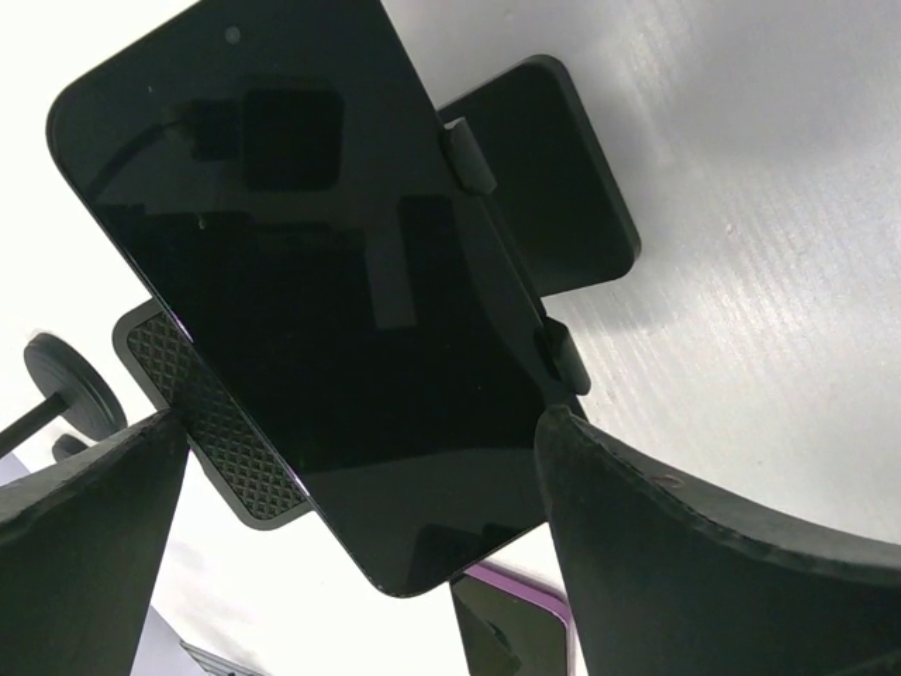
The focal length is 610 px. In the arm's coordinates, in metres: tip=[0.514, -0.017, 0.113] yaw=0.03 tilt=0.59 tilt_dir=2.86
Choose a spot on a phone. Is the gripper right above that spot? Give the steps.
Phone: at (247, 137)
Going straight down, the gripper lands at: (363, 415)
Error right in the image ≈ -0.027 m
Error up in the image ≈ 0.064 m
Image right, in the arm's axes = (cos(yaw), sin(yaw)) = (cos(0.03), sin(0.03)) = (1.000, 0.030)
Image up, in the arm's axes = (-sin(yaw), cos(yaw)) = (-0.030, 1.000)
Move = error right · image right + error up · image up = -0.027 · (1.000, 0.030) + 0.064 · (-0.030, 1.000) = (-0.029, 0.063) m
New position = tip + move = (0.514, -0.017) + (-0.029, 0.063) = (0.485, 0.046) m
Length of the move = √((-0.029)² + 0.063²) = 0.069 m
Lined up (within 0.02 m)? 0.069 ≥ 0.02, so no
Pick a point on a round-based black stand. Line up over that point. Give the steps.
Round-based black stand: at (80, 400)
Going straight down, the gripper lands at: (363, 415)
Error right in the image ≈ -0.343 m
Error up in the image ≈ -0.258 m, after correcting for the viewing angle (in raw pixels, the point is above the landing spot)
Image right, in the arm's axes = (cos(yaw), sin(yaw)) = (cos(0.03), sin(0.03)) = (1.000, 0.030)
Image up, in the arm's axes = (-sin(yaw), cos(yaw)) = (-0.030, 1.000)
Move = error right · image right + error up · image up = -0.343 · (1.000, 0.030) + (-0.258) · (-0.030, 1.000) = (-0.335, -0.268) m
New position = tip + move = (0.514, -0.017) + (-0.335, -0.268) = (0.179, -0.285) m
Length of the move = √((-0.335)² + (-0.268)²) = 0.429 m
Lined up already (within 0.02 m)? 0.429 ≥ 0.02, so no
